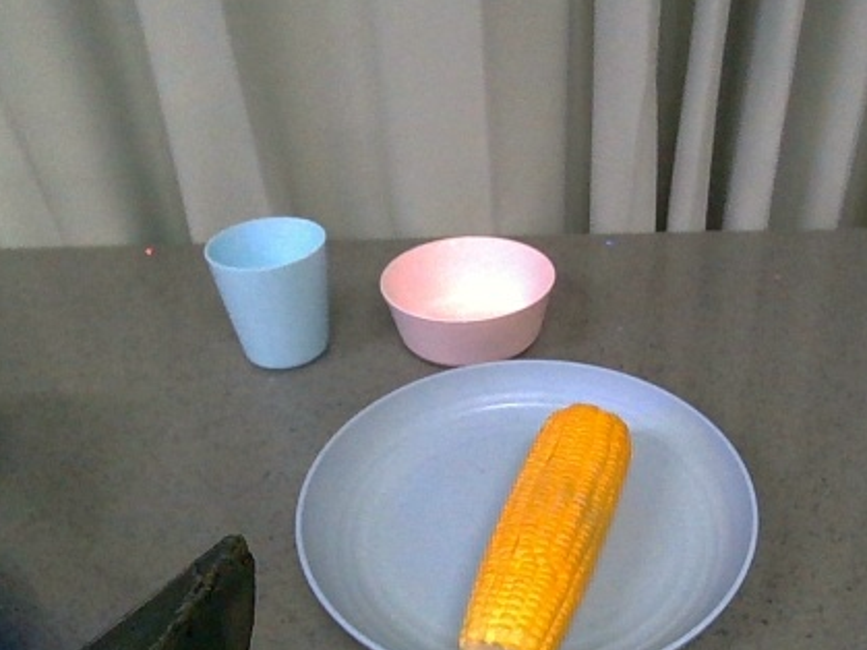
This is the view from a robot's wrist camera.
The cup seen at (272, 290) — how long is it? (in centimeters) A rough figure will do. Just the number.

10

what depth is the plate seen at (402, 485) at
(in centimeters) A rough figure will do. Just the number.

44

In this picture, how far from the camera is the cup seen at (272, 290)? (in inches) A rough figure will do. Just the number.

20

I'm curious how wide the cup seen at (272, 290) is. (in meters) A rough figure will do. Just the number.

0.07

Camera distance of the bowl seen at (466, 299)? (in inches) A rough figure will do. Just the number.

24

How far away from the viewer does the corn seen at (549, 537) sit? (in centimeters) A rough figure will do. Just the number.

35

